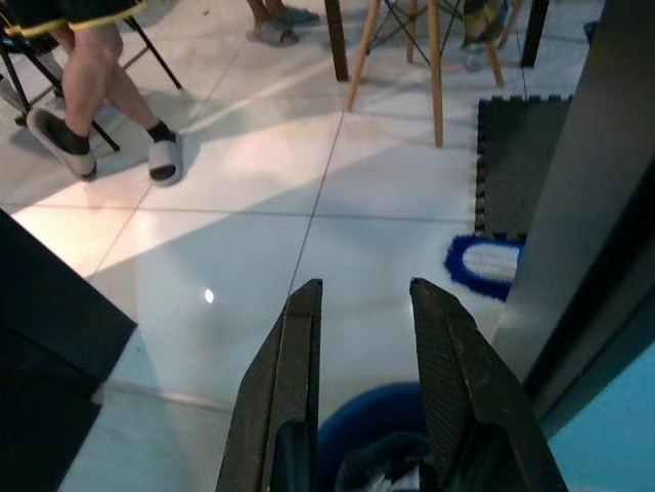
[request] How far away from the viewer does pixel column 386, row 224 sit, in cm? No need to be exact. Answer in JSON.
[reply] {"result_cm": 97}
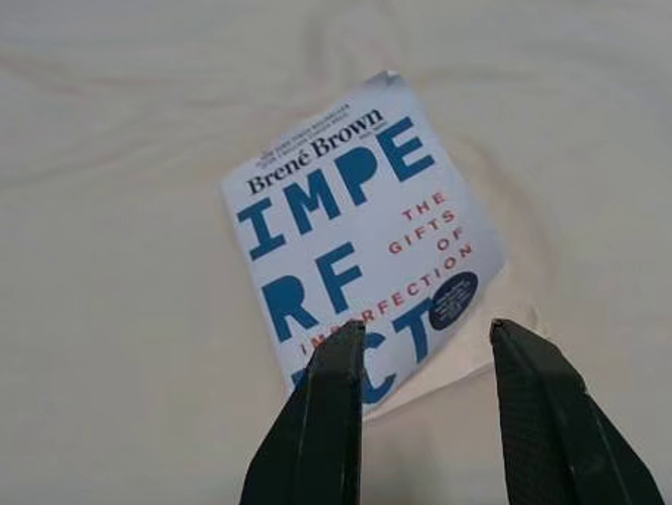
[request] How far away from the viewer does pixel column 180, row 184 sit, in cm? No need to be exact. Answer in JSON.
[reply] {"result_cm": 42}
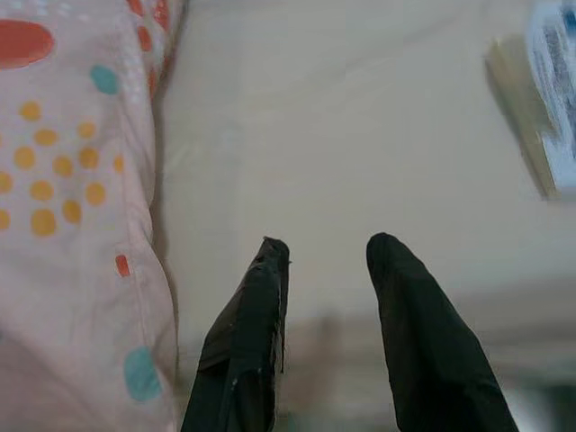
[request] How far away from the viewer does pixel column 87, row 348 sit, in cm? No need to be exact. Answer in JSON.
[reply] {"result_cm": 21}
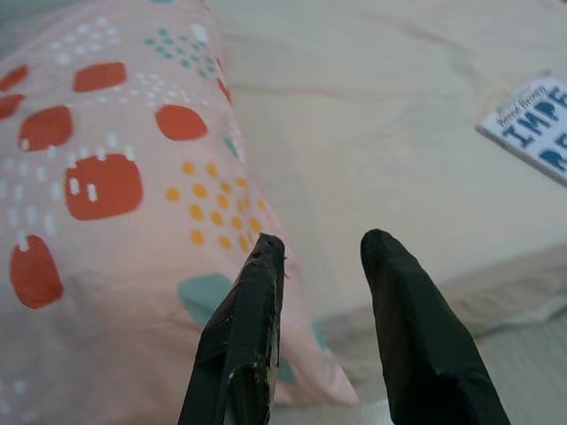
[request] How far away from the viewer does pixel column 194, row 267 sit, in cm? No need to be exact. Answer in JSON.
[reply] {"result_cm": 29}
